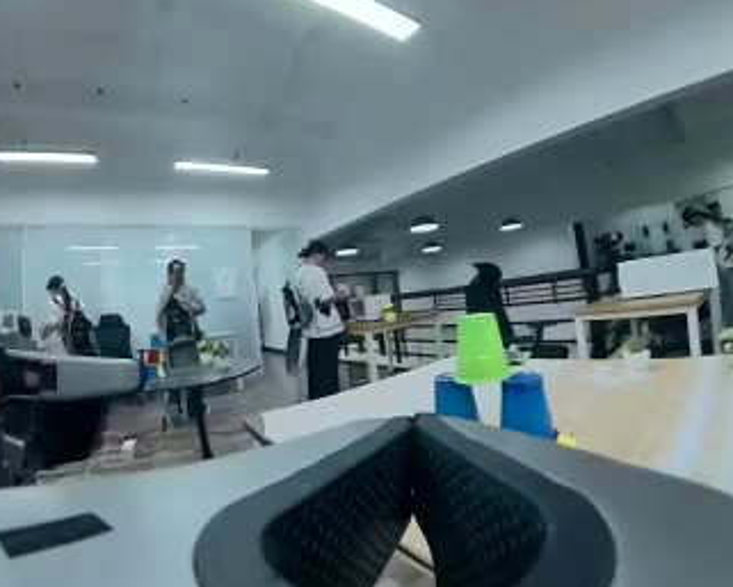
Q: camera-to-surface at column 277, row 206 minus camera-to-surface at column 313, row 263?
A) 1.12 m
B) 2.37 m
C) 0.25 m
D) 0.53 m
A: B) 2.37 m
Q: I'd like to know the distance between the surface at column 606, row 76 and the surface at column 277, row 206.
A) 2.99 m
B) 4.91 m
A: B) 4.91 m
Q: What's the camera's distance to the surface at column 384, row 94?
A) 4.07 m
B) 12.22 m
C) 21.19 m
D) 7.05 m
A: A) 4.07 m
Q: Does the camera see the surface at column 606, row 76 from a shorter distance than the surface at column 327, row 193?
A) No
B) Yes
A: B) Yes
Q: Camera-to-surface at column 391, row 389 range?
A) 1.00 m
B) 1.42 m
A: A) 1.00 m
